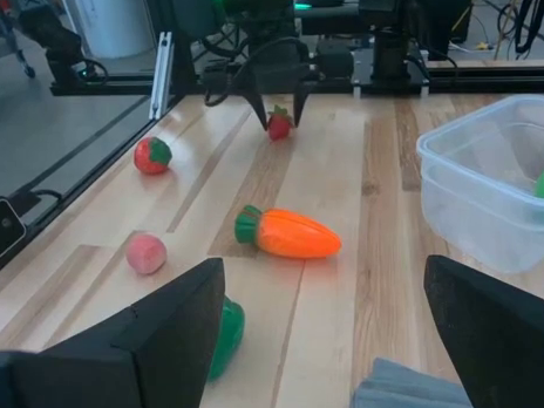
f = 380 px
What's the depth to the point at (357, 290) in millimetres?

295

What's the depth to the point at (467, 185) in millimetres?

268

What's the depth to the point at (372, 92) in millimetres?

612

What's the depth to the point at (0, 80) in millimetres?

4252

